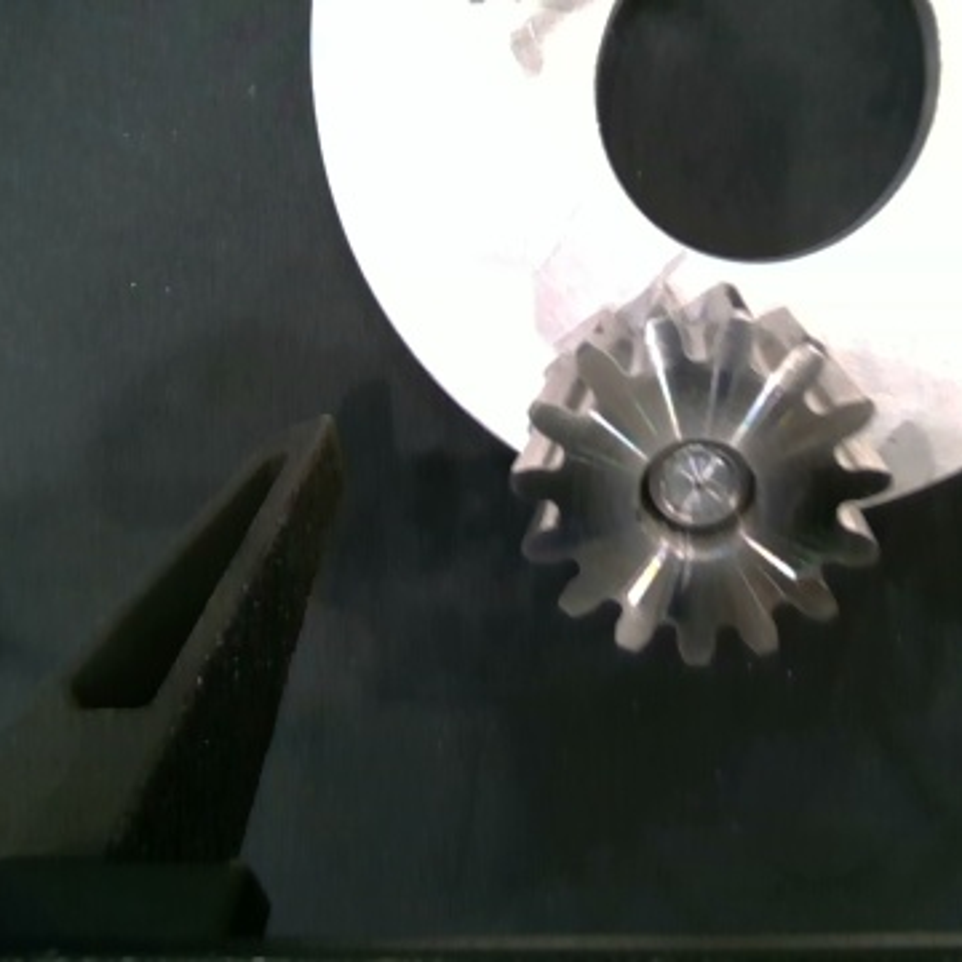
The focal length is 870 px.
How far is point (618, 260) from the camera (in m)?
0.138
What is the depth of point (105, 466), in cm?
16.3
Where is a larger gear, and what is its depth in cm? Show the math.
Position in the image: (698, 468)
Edges: (550, 368), (822, 571)
Apparent size = sqrt((822 - 550)**2 + (571 - 368)**2) = 339 px
Physical size ~ 4.3 cm
Depth = focal length * physical size / apparent size = 870 * 4.3 / 339 = 11.0 cm
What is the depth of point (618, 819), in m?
0.179
